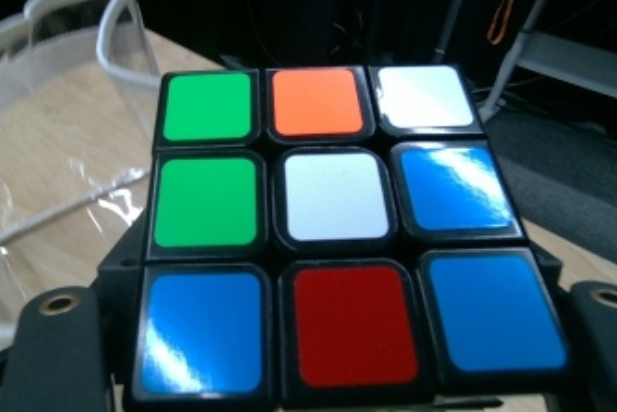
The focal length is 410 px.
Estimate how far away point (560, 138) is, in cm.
180.4
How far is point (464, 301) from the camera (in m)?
0.063
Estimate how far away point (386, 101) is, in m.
0.085
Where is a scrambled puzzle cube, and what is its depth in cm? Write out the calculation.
Position in the image: (338, 236)
Edges: (144, 243), (523, 230)
Size in the image = √((523 − 144)² + (243 − 230)²) = 379 px
Physical size ≈ 6.6 cm
Depth = focal length × physical size ÷ size in the image = 410 × 6.6 ÷ 379 = 7.1 cm
